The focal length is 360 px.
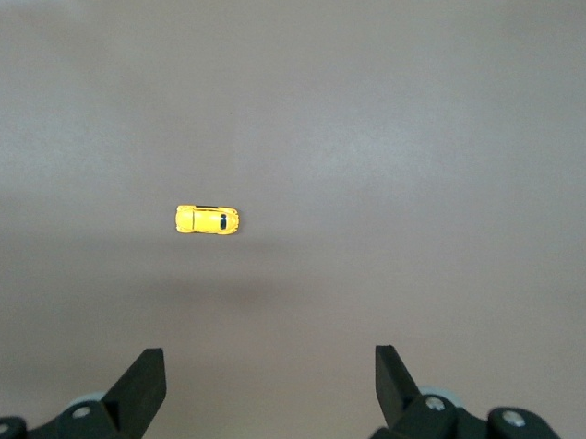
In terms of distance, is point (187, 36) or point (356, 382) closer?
point (187, 36)

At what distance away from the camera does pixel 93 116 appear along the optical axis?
2.012 ft

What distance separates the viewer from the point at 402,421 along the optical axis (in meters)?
0.101

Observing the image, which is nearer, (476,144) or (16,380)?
(476,144)

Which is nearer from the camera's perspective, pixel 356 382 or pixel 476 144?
pixel 476 144

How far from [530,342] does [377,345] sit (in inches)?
10.42

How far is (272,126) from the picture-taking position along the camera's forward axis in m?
0.601

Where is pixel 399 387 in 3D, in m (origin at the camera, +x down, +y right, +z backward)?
(0.055, 0.035, -0.116)

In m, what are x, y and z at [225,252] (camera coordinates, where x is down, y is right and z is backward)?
(0.057, -0.118, -0.626)

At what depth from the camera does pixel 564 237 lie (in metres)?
0.595

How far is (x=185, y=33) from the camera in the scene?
593mm

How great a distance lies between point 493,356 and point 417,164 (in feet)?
1.191

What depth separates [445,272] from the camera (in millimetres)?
610

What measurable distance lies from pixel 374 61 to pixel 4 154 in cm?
65.6

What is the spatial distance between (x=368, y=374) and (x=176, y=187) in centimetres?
47.2

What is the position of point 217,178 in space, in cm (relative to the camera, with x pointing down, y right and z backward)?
(-7.0, -13.0, -61.5)

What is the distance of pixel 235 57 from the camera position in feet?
1.945

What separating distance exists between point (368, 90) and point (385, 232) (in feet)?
0.783

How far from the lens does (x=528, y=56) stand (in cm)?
57.2

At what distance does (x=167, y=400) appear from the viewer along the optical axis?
0.647 metres

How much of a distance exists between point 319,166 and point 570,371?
56.6 centimetres
